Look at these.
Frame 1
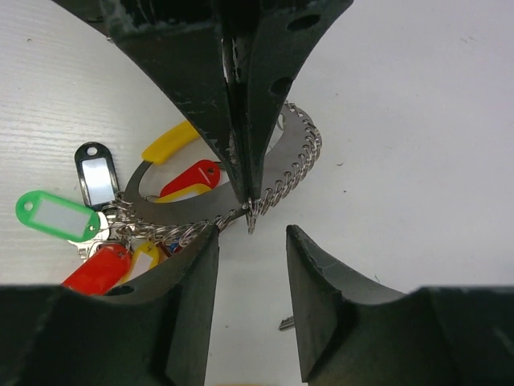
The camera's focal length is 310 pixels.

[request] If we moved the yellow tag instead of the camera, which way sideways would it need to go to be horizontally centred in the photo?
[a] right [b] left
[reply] a
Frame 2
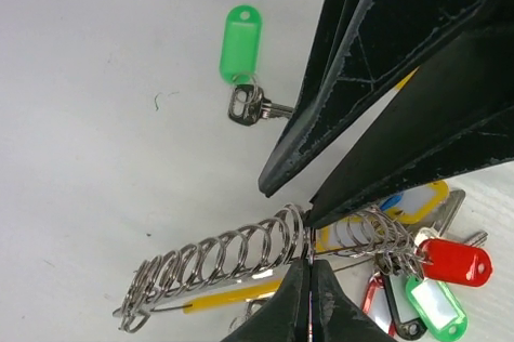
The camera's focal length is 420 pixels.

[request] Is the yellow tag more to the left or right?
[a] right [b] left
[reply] a
